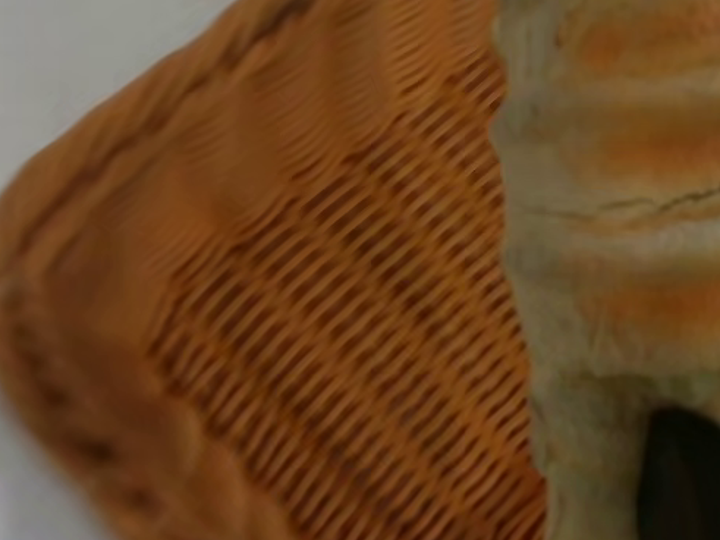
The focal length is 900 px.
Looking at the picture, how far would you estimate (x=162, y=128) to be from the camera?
28.4 centimetres

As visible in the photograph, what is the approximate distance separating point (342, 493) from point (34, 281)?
0.375ft

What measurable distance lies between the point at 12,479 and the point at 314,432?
0.089 metres

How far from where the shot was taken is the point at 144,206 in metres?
0.280

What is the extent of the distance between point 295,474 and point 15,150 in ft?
0.428

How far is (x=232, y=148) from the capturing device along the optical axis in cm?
28.9

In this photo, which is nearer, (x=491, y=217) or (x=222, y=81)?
(x=222, y=81)

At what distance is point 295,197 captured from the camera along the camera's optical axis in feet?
0.966

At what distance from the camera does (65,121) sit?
280mm

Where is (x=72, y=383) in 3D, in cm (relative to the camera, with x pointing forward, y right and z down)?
(26.9, -8.5, 3.4)

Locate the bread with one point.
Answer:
(679, 198)

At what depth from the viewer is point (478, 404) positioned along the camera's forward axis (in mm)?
303

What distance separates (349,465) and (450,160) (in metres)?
0.110

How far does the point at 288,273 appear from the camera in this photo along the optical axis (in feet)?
0.954

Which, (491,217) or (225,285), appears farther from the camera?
(491,217)

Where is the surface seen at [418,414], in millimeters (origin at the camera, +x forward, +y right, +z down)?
(297, 19, 48)

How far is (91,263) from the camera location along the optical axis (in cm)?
27.4
